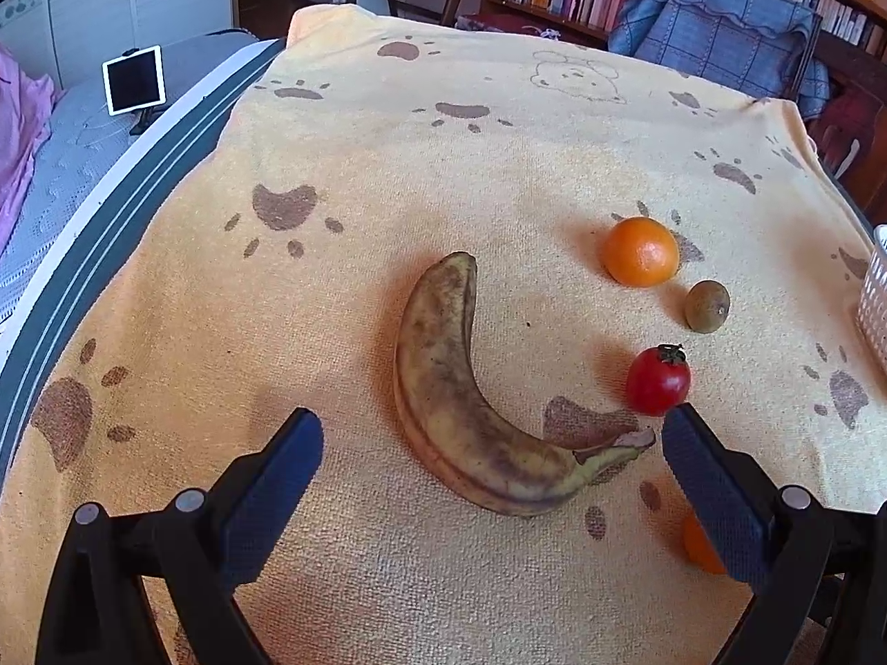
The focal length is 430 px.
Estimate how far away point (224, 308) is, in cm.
17.1
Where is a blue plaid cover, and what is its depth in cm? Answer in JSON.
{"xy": [693, 18], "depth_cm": 92.1}
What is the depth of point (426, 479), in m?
0.143
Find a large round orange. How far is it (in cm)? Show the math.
Position in the image: (640, 252)
Edges: (632, 217), (646, 286)
Span in the image = √((646 - 632)² + (286 - 217)²) = 70 px
Actual span ≈ 3.6 cm
Depth = focal length × actual span / span in the image = 430 × 3.6 / 70 = 22.1 cm
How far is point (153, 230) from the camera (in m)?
0.175
